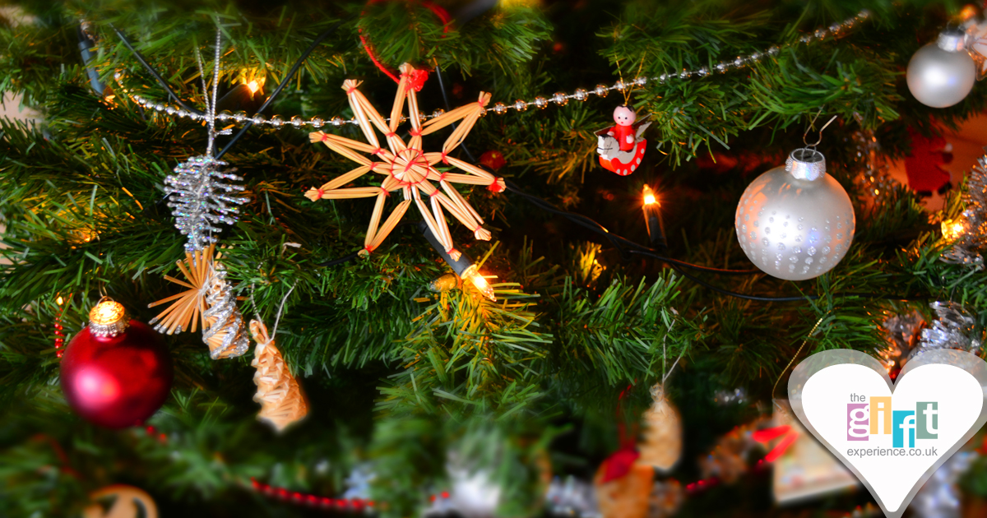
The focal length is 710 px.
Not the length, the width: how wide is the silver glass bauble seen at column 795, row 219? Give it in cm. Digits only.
6
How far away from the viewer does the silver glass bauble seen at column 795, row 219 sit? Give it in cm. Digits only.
35
